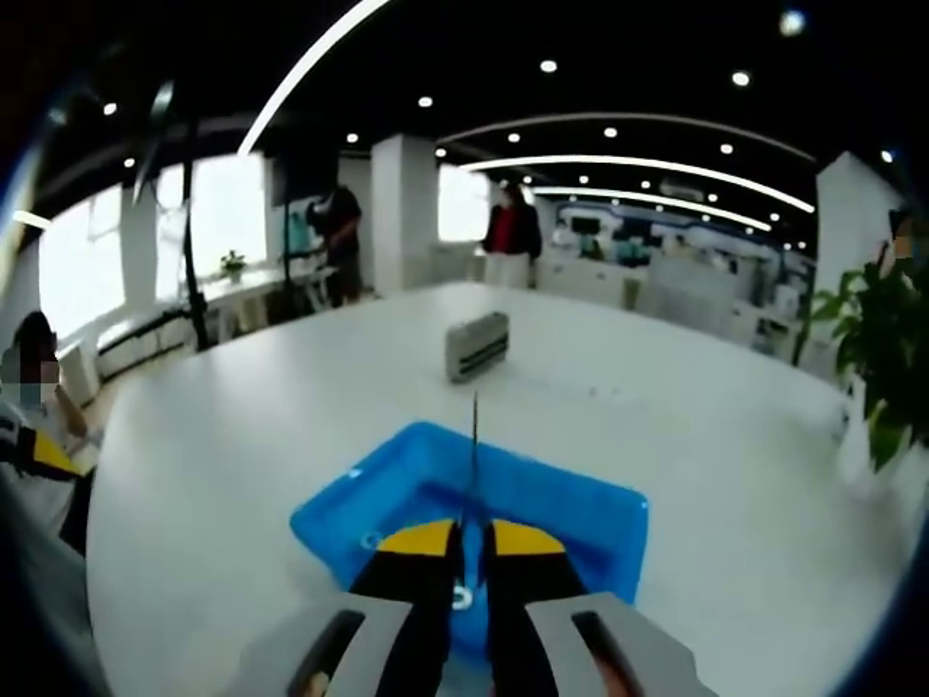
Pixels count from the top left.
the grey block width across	7.0cm
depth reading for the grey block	38.7cm
